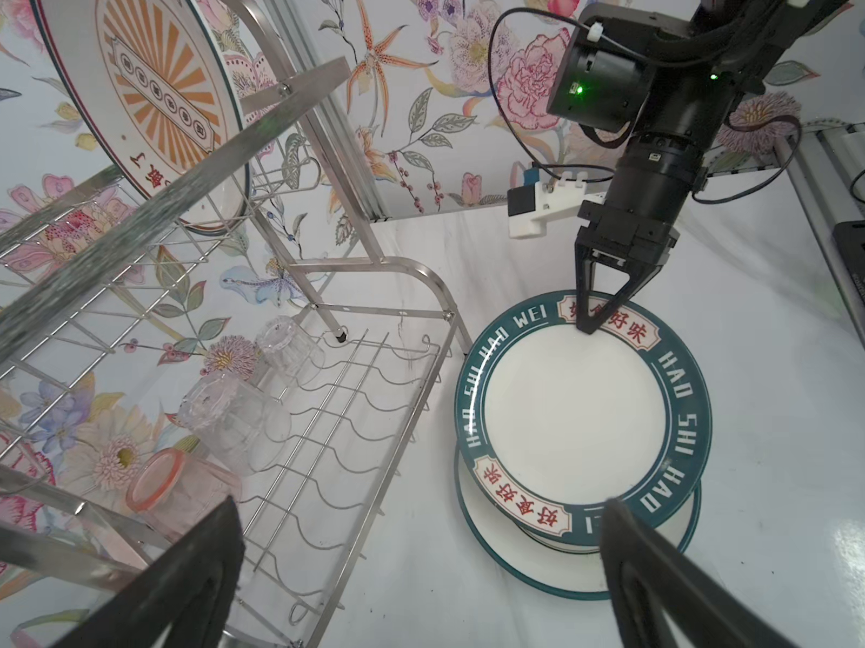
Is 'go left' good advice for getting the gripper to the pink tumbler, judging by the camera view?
Yes
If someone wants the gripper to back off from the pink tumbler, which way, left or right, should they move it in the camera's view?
Right
